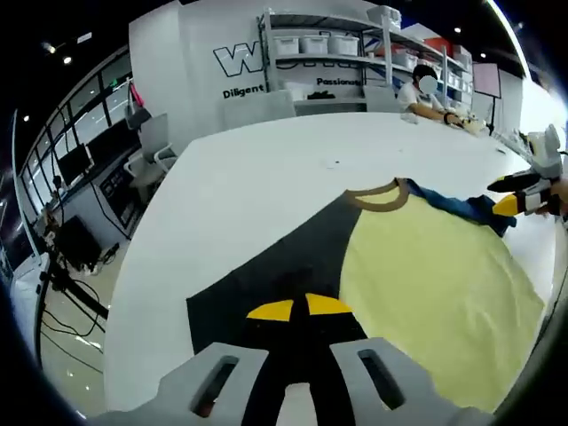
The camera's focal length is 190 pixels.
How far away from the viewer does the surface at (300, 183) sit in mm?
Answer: Close to 368 millimeters.
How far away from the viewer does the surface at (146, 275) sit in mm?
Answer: Looks like 224 millimeters.
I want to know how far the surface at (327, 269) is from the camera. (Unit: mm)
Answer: I'd estimate 213 millimeters.
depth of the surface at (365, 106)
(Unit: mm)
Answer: Close to 2384 millimeters.
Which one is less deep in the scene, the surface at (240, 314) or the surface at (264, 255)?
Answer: The surface at (240, 314) sits closer.
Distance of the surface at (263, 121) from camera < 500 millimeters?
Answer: Nope.
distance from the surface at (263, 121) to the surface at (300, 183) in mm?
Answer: roughly 803 millimeters
